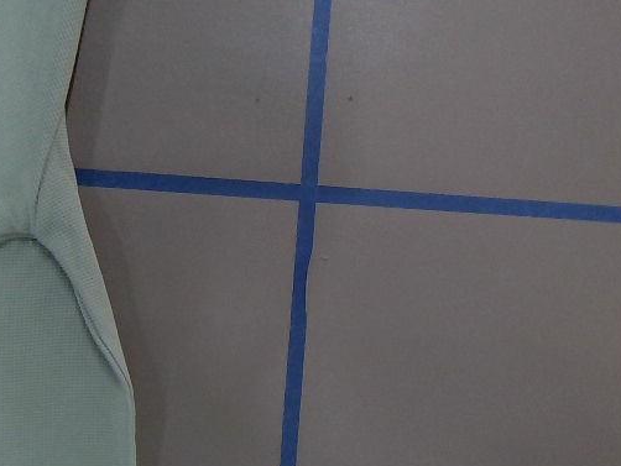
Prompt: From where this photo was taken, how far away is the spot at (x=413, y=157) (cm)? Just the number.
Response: 34.3

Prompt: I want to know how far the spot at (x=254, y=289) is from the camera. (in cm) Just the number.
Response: 33.4

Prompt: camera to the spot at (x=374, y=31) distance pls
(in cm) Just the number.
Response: 34.1

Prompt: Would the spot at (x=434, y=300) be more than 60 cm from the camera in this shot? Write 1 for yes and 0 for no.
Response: 0

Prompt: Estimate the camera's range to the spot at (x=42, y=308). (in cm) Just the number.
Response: 32.1

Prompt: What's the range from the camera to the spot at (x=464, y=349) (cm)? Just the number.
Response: 34.6

